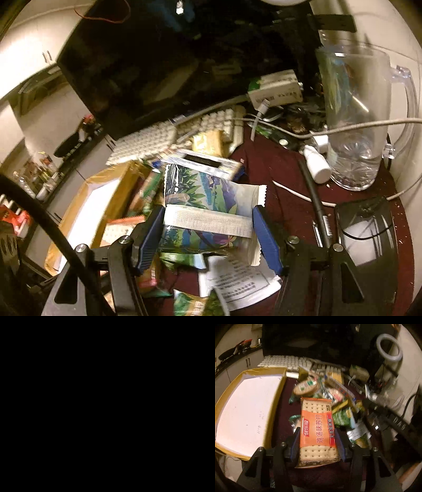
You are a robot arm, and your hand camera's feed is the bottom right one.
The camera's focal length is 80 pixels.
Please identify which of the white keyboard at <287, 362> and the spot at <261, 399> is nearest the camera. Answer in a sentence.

The spot at <261, 399> sits closer.

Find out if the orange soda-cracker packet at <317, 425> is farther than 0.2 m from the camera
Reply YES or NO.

NO

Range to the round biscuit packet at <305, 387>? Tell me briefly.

Roughly 0.211 m.

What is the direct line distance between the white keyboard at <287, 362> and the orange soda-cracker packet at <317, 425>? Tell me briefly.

Around 0.337 m, point to point.

